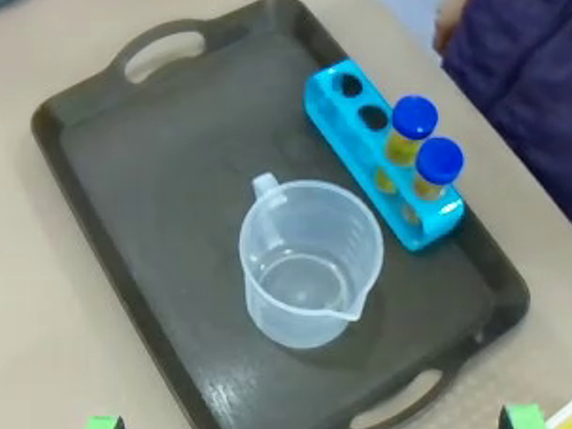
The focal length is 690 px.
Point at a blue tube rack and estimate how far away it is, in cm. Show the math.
Location: (346, 106)
Edge pixels: (322, 71), (442, 235)
Span in the image = √((442 − 322)² + (235 − 71)²) = 203 px
Actual span ≈ 17.4 cm
Depth = focal length × actual span ÷ span in the image = 690 × 17.4 ÷ 203 = 59.1 cm
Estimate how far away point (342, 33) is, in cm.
67.2
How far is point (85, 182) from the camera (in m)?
0.58
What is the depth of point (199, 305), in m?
0.55
